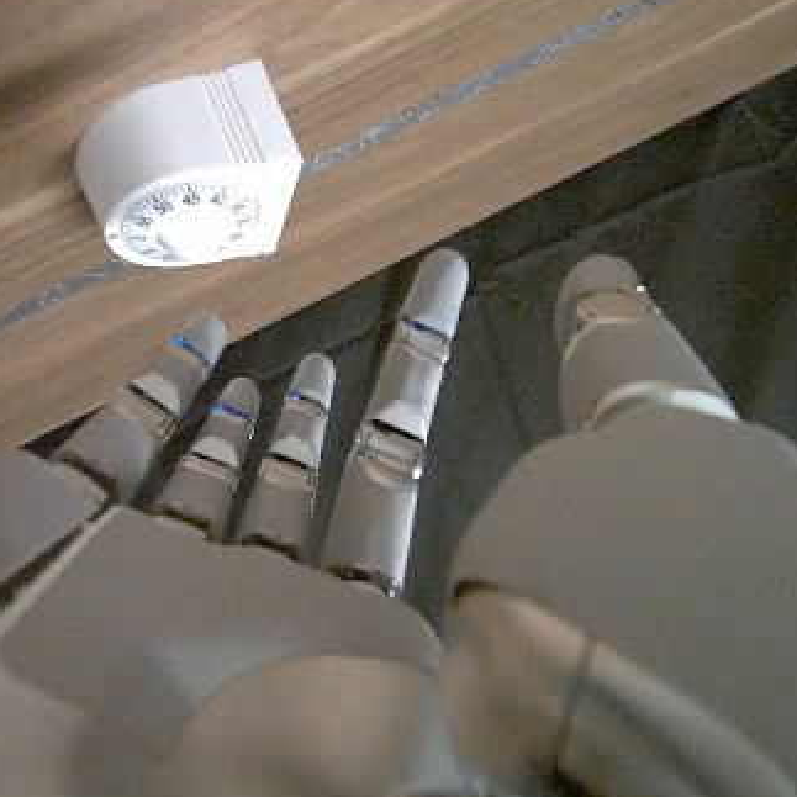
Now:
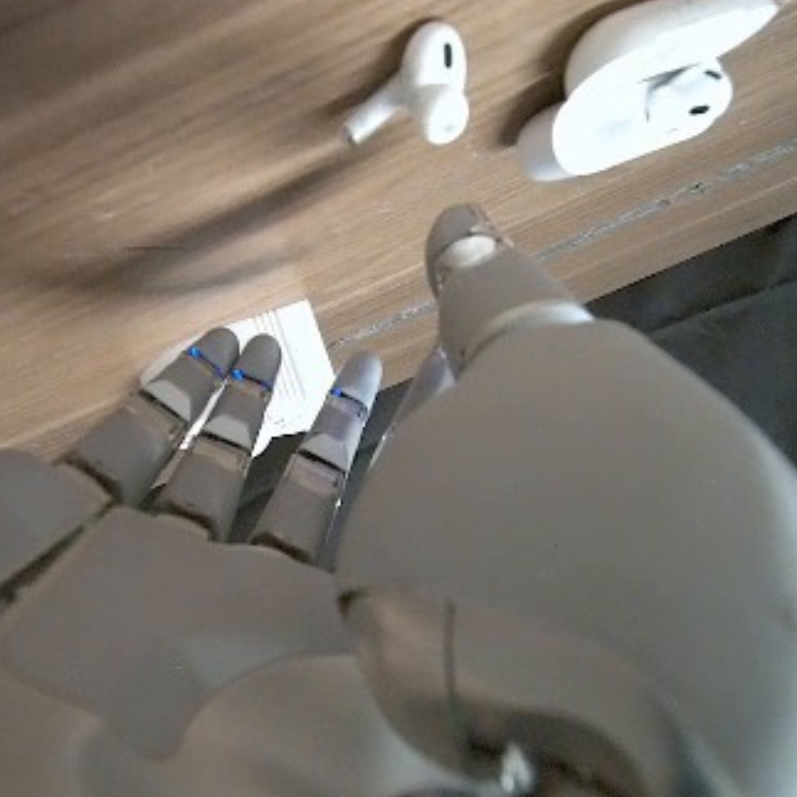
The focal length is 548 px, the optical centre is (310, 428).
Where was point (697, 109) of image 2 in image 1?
out of view
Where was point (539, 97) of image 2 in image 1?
out of view
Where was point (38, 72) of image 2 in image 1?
out of view
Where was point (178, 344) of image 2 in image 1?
[135, 85]
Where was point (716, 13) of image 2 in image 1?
out of view
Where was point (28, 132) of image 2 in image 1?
out of view
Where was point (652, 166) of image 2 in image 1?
out of view
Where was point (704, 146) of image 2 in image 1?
out of view
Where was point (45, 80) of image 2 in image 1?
out of view
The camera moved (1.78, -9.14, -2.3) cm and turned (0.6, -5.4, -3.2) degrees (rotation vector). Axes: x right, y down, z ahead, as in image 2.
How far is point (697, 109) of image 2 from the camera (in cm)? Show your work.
Match in image 1: out of view, so can't triangulate
Depth by eye ≈ 16.4 cm
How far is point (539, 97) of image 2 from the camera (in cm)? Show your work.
Match in image 1: out of view, so can't triangulate
Depth by eye ≈ 17.4 cm
